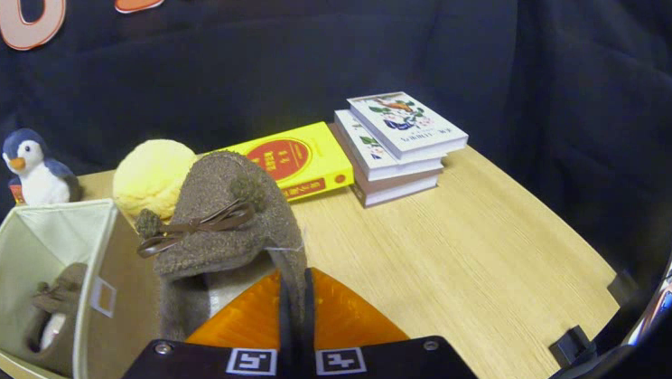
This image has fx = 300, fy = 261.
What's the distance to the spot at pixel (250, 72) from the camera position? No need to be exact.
0.60 m
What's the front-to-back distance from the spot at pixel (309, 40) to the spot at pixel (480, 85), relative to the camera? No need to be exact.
0.21 m
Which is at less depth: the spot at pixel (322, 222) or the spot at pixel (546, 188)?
the spot at pixel (322, 222)
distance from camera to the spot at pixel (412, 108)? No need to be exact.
0.61 m
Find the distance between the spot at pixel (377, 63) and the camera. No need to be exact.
0.69 m
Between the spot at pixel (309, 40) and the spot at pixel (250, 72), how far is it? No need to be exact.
0.16 m
